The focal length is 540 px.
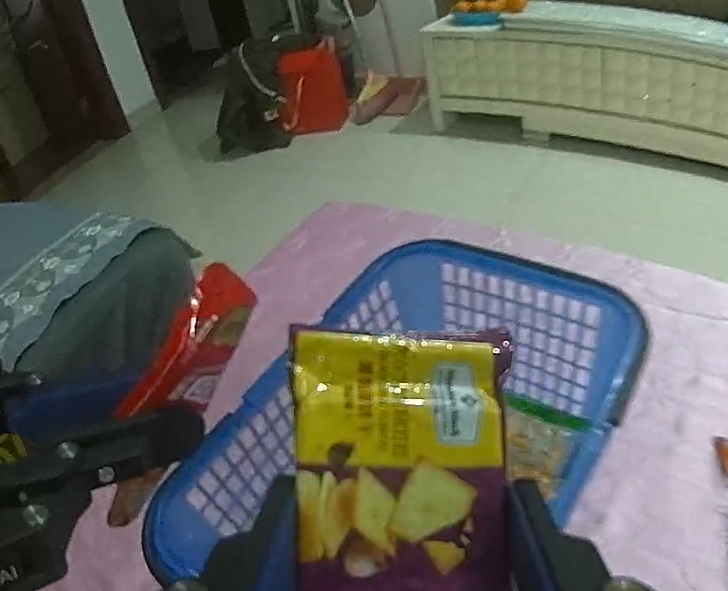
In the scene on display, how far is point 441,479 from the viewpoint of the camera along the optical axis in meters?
0.110

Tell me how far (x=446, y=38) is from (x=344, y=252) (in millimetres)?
1254

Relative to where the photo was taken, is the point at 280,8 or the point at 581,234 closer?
the point at 581,234

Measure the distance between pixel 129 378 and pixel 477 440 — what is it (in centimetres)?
11.9

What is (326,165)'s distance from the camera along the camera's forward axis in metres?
1.787

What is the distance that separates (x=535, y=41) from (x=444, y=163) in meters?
0.477

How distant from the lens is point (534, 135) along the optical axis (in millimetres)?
1638

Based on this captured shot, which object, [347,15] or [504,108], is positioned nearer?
[504,108]

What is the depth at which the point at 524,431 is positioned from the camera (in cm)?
34.7

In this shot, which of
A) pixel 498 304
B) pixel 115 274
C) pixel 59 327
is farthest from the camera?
pixel 115 274

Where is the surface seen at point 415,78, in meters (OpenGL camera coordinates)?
(0.197, 0.892, -2.081)

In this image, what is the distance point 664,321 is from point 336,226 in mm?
384

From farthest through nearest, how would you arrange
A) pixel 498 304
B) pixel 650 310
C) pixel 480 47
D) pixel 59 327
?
pixel 480 47
pixel 59 327
pixel 650 310
pixel 498 304

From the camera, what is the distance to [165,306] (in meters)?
0.790

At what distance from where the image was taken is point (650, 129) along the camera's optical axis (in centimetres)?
138.7

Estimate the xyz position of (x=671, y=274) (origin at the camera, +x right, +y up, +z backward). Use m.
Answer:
(0.299, 0.027, -0.467)

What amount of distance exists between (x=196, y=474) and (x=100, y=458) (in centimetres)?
14.0

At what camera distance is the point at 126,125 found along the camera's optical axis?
8.842 ft

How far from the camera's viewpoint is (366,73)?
2089 millimetres

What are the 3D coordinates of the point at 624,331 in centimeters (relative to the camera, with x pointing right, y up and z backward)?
(14.4, -1.8, -27.4)

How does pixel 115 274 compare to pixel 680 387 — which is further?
pixel 115 274

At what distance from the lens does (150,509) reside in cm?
24.2

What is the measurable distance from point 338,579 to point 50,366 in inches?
26.94
